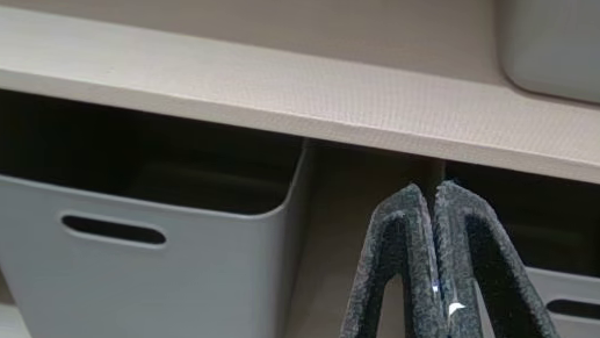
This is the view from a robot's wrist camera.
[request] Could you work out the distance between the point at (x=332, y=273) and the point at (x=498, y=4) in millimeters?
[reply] 422mm
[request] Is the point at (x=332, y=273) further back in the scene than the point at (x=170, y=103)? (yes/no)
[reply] Yes
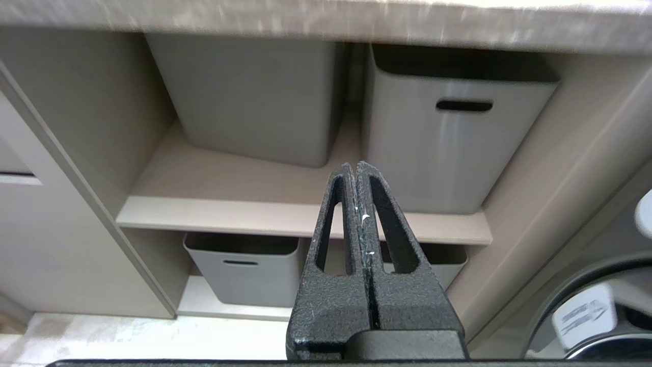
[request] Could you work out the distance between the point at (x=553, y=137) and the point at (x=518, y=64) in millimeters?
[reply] 144mm
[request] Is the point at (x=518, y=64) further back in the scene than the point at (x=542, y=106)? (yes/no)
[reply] Yes
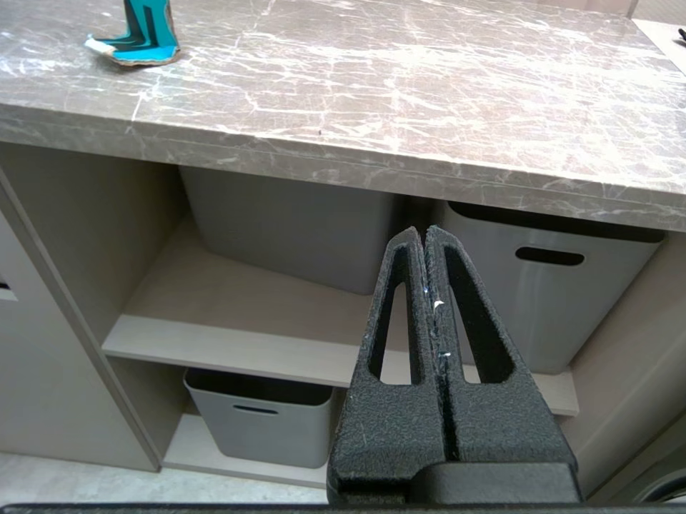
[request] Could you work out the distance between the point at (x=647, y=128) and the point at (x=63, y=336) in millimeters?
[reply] 760mm
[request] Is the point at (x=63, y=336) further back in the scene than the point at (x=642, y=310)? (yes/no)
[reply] Yes
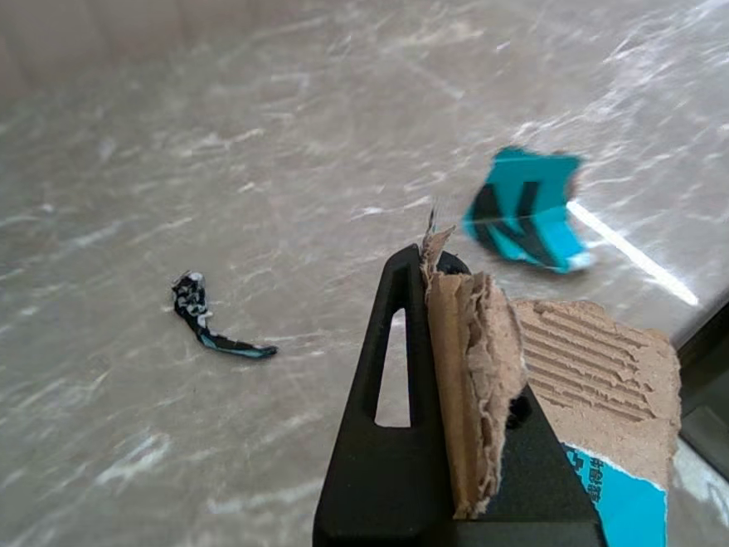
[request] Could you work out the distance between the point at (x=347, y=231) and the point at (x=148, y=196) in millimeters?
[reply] 158mm
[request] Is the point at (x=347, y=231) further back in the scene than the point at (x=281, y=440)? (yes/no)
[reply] Yes
